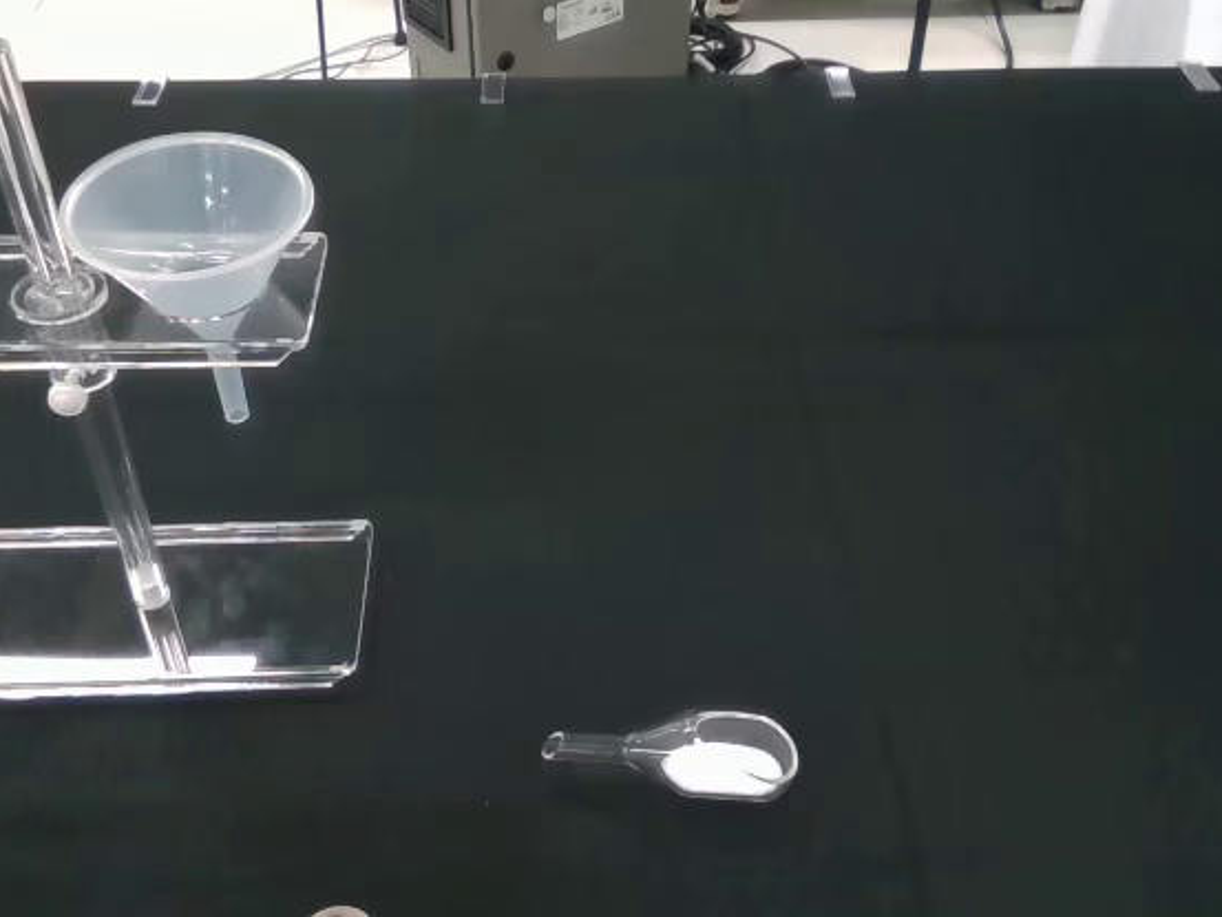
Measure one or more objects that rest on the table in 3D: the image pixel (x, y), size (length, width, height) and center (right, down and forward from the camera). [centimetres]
1. clear plastic scoop: [743, 756]; [10.4, 2.7, 2.0]; [2.4, 12.6, 57.4] cm

